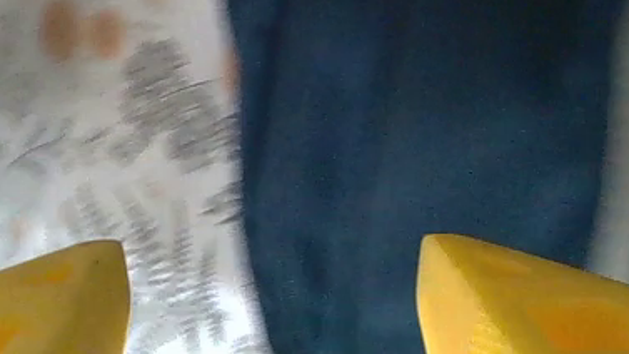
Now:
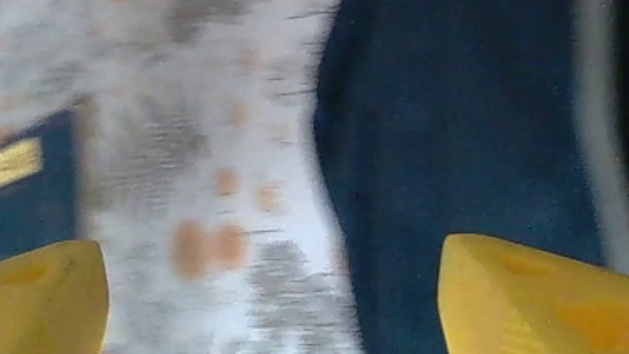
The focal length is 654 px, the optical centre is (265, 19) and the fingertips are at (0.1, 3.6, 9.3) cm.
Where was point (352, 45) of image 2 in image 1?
out of view
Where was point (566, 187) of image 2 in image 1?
[562, 107]
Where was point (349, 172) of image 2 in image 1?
[262, 0]
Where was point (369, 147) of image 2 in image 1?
out of view
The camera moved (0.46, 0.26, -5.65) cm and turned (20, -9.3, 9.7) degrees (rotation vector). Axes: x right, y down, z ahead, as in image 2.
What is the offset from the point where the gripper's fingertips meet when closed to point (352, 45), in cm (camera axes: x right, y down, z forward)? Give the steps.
In image 1: out of view, so can't triangulate
Estimated depth ≈ 28.1 cm
Right of the camera = (x − centre x) × depth / focal length = (352 − 265) × 28.1 / 654 = 3.7 cm
Down from the camera = (y − centre y) × depth / focal length = (45 − 19) × 28.1 / 654 = 1.1 cm
From the fingertips = (right, down, depth) − fingertips = (3.7, 1.1, 28.1) − (0.1, 3.6, 9.3) = (3.6, -2.5, 18.8) cm
Between the fingers? no
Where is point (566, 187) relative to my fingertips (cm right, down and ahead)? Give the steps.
In image 1: (562, 107)
Lens distortion: small
With the camera's turn undone = (562, 107) rotated by (-20, 9.3, -9.7) degrees = (780, 308)
Shift in x = 780 − 566 = 214 px
Pixels from centre = 780 − 265 = 515 px
Depth = (focal length × move right − pixels from centre × move ahead) / shift = (654 × 0.46 − 515 × (-5.65)) / 214 = (300.84 − (-2909.75)) / 214 = 3210.59 / 214 = 15.0 cm
Right of the camera = (x − centre x) × depth / focal length = (566 − 265) × 15.0 / 654 = 6.9 cm
Down from the camera = (y − centre y) × depth / focal length = (187 − 19) × 15.0 / 654 = 3.9 cm
From the fingertips = (right, down, depth) − fingertips = (6.9, 3.9, 15.0) − (0.1, 3.6, 9.3) = (6.8, 0.3, 5.7) cm
Between the fingers? no
